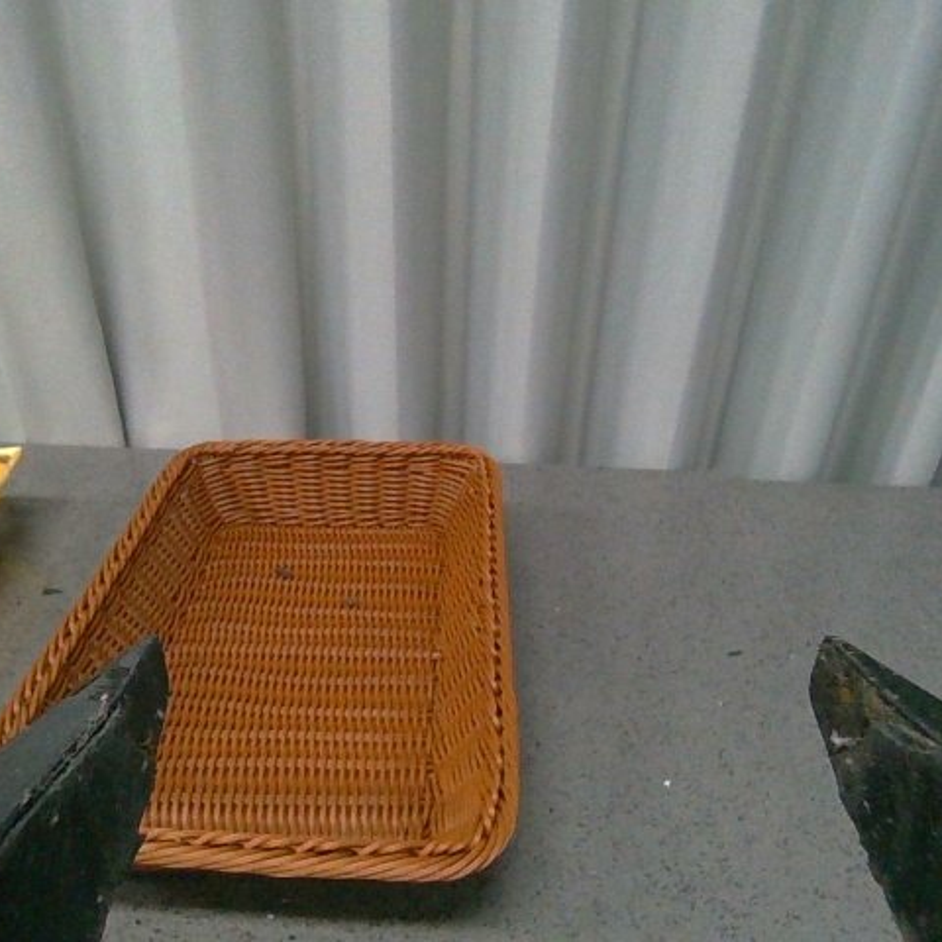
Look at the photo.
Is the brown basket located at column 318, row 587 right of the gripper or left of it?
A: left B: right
A: left
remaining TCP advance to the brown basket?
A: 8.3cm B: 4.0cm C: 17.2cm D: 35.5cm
D: 35.5cm
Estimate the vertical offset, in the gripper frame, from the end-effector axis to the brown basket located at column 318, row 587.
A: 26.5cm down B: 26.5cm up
A: 26.5cm down
